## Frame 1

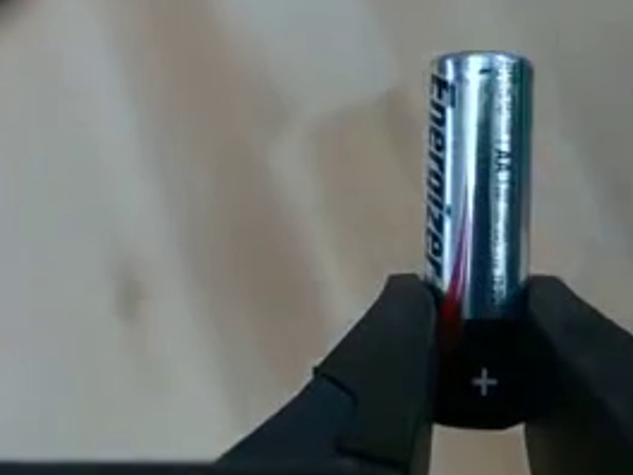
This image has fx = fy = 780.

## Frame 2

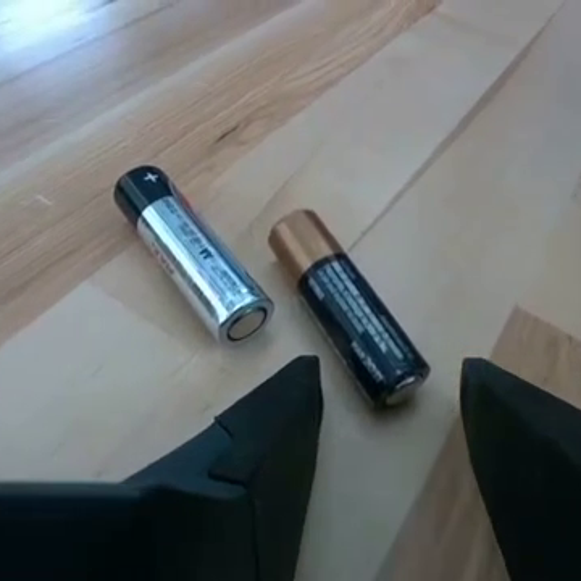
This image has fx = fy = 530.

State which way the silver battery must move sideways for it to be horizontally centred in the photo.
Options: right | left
right
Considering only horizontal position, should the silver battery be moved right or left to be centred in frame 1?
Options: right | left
left
